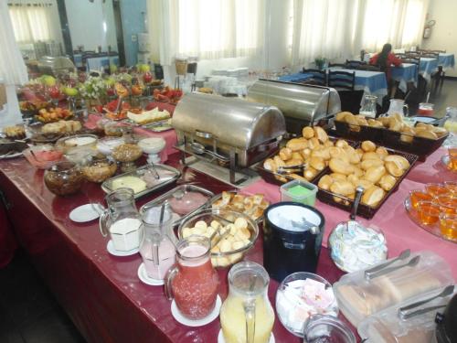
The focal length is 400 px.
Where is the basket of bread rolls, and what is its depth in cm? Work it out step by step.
Pixel: (392, 133)
Edges: (334, 122), (443, 141)
Size in the image = sqrt((443 - 334)**2 + (141 - 122)**2) = 111 px
Actual size ~ 46.5 cm
Depth = focal length * actual size / size in the image = 400 * 46.5 / 111 = 167.6 cm
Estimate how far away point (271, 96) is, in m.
2.061
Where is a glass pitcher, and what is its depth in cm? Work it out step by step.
Pixel: (193, 278)
Edges: (192, 236), (194, 319)
Size in the image = sqrt((194 - 192)**2 + (319 - 236)**2) = 83 px
Actual size ~ 21.4 cm
Depth = focal length * actual size / size in the image = 400 * 21.4 / 83 = 103.1 cm
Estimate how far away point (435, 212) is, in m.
1.266
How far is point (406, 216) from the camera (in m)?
1.330
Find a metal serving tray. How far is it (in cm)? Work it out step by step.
Pixel: (141, 174)
Edges: (101, 186), (180, 174)
Size in the image = sqrt((180 - 101)**2 + (186 - 174)**2) = 80 px
Actual size ~ 32.1 cm
Depth = focal length * actual size / size in the image = 400 * 32.1 / 80 = 160.5 cm
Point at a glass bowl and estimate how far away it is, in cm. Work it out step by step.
Pixel: (217, 235)
Edges: (183, 221), (254, 243)
Size in the image = sqrt((254 - 183)**2 + (243 - 221)**2) = 74 px
Actual size ~ 22.9 cm
Depth = focal length * actual size / size in the image = 400 * 22.9 / 74 = 123.8 cm
